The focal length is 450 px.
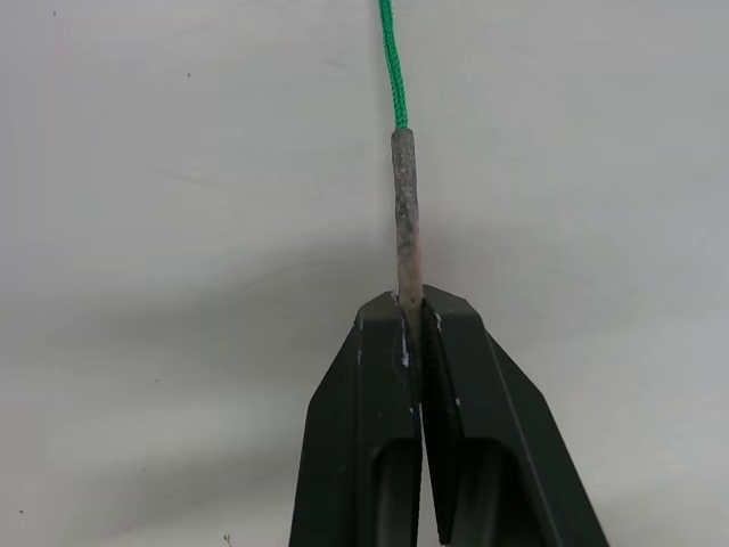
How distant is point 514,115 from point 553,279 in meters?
0.04

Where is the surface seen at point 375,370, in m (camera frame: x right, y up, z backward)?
(0.002, -0.015, -0.068)

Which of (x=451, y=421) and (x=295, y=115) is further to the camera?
(x=295, y=115)

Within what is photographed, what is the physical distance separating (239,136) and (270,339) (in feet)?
0.15

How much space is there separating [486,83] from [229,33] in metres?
0.06

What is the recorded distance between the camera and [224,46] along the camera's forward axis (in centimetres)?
10.3

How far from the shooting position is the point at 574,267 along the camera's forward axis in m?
0.11

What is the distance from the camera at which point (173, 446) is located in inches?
3.99

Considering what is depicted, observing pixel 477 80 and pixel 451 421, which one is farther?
pixel 477 80

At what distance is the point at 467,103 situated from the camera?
4.13 inches

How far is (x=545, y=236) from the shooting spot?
0.359 ft

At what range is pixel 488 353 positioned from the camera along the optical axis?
0.07 m

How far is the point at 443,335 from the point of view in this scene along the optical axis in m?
0.07

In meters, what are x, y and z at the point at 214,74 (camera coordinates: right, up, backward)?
(-0.035, 0.045, -0.102)

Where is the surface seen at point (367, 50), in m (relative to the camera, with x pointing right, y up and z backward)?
(0.001, 0.052, -0.106)

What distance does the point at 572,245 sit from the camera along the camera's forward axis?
111mm

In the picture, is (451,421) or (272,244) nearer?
(451,421)

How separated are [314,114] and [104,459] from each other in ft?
0.30

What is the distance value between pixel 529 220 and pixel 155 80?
0.09 m

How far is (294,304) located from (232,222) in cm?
2.4

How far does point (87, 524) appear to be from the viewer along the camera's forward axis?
0.10m
